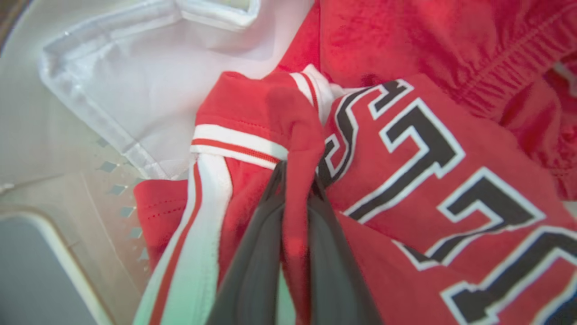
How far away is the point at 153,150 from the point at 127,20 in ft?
0.215

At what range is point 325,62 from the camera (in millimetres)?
126

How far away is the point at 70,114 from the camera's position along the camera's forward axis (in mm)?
88

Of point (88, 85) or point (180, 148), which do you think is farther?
point (180, 148)

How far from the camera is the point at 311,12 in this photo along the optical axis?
0.410 feet

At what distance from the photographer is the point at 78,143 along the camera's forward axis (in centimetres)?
9.3

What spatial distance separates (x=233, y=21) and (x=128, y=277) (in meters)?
0.134

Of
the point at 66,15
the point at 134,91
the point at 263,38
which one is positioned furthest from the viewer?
the point at 263,38

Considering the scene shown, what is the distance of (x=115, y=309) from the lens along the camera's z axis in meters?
0.093

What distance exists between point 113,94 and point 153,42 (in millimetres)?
29

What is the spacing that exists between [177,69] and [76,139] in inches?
2.14

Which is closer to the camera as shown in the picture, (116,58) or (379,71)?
(116,58)

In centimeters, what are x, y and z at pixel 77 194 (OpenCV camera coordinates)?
(-9.3, 1.7, 9.3)

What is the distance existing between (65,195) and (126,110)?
44 millimetres

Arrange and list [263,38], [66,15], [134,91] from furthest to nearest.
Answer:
[263,38]
[134,91]
[66,15]

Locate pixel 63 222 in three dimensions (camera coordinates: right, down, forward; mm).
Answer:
(-93, 28, 86)

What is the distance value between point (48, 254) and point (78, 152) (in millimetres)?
42

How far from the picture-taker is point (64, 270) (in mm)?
83

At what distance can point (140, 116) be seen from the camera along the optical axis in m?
0.109

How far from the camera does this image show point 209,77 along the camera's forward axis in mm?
125

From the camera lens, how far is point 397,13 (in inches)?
4.00

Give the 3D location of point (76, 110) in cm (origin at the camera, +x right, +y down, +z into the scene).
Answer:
(-9.0, -1.9, 8.9)

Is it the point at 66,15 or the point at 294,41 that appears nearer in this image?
the point at 66,15
